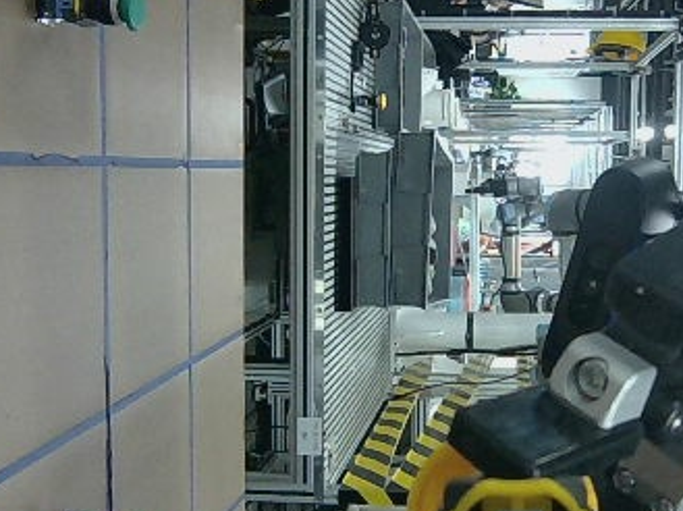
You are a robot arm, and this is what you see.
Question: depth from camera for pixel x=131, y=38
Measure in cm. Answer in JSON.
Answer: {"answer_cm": 97.8}

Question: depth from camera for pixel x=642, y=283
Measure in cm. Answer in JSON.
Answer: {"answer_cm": 20.5}

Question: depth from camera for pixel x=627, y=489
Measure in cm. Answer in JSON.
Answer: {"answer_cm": 23.2}

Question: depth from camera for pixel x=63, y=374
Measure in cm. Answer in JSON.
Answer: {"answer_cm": 86.3}

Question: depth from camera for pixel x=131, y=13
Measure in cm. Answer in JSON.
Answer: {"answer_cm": 76.4}

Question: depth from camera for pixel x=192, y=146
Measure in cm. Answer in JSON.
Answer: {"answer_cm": 113.9}

